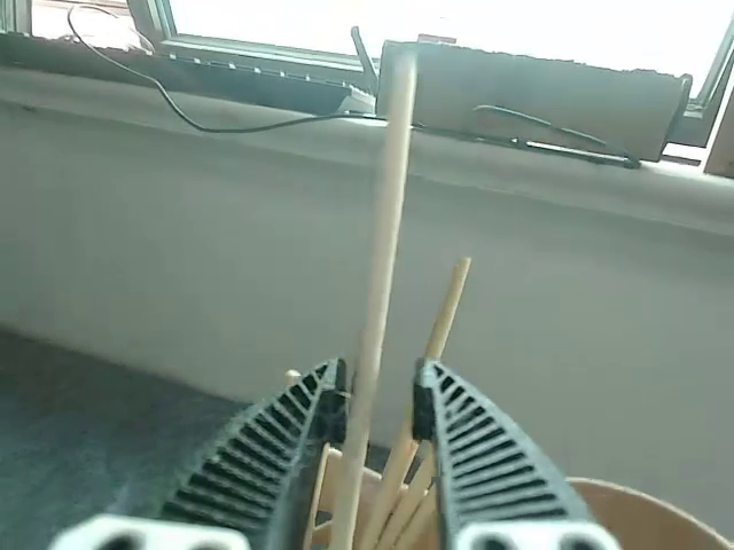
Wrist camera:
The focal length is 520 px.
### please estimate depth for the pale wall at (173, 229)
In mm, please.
458mm from the camera.

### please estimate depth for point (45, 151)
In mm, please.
477mm from the camera.

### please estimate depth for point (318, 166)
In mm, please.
399mm from the camera.

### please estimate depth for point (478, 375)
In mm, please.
407mm from the camera.

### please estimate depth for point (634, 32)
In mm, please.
572mm from the camera.

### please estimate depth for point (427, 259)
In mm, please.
393mm from the camera.

